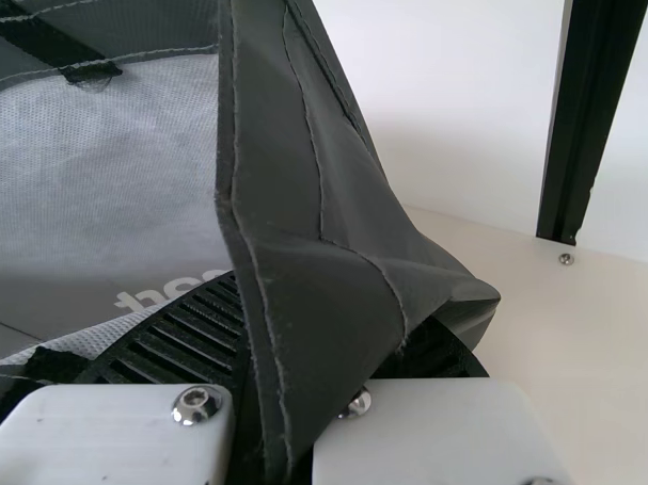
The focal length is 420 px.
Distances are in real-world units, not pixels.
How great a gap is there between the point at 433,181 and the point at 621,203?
0.181 meters

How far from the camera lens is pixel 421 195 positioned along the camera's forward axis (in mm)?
512

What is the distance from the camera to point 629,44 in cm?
25.8

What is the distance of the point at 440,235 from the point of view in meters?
0.503

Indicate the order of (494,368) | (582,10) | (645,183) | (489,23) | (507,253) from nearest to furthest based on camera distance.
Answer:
(582,10), (489,23), (645,183), (494,368), (507,253)

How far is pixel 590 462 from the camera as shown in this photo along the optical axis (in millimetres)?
337

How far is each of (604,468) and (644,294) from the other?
0.547ft

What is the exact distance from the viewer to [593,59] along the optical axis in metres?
0.274

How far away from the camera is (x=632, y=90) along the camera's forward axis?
282mm

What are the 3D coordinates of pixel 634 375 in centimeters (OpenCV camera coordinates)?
(27.2, 11.7, 36.0)

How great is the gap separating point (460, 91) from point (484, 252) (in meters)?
0.192

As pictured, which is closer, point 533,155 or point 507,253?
point 533,155

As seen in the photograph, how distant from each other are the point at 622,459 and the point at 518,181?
25.3cm

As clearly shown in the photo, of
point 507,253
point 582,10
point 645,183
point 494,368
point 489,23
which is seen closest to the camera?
point 582,10

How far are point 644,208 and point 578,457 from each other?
0.220 metres

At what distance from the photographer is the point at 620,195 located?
1.182ft

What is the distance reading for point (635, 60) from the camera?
265 millimetres

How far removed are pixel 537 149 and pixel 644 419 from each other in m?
0.243

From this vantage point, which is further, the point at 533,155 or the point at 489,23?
the point at 533,155

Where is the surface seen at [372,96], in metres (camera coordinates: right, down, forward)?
(0.048, -0.146, 0.419)

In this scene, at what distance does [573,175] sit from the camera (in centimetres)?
36.7

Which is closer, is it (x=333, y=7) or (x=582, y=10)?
(x=582, y=10)

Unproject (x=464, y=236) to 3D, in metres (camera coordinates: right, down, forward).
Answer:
(0.166, -0.007, 0.491)
